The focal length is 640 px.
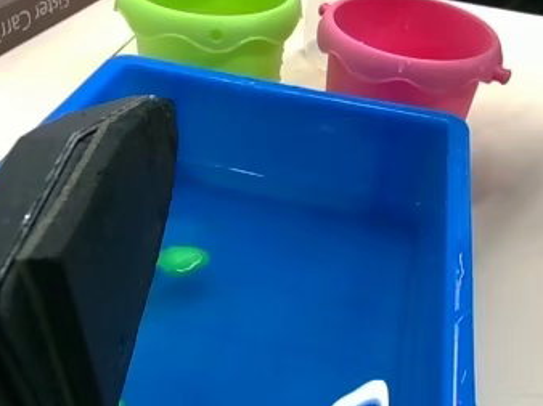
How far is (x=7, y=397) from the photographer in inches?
2.57

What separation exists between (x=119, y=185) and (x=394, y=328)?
227 mm

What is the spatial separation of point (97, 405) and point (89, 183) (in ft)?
0.081

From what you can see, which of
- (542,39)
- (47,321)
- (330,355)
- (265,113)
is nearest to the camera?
(47,321)

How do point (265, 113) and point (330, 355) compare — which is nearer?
point (330, 355)

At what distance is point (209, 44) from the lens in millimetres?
357

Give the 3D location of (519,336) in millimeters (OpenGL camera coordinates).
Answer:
(117, -63, -294)

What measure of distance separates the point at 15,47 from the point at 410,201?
0.352 m

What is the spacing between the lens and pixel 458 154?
0.280 metres

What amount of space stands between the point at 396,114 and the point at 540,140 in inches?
7.34

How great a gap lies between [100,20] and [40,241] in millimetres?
552

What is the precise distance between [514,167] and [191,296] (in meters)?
0.241

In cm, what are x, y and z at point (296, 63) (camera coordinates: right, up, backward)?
(2.0, 11.4, -50.7)

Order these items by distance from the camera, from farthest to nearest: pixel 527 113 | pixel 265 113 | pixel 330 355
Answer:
1. pixel 527 113
2. pixel 265 113
3. pixel 330 355

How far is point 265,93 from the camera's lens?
322 millimetres

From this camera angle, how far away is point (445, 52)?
39.3 centimetres

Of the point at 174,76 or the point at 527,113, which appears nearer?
the point at 174,76

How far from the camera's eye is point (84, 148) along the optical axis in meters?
0.073

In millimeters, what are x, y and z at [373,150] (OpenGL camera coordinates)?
(52, 27, -320)

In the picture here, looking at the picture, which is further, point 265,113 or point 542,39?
point 542,39

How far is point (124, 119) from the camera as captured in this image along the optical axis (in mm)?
79

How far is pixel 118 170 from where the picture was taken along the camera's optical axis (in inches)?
2.91

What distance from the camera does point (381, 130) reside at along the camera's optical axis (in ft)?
1.028
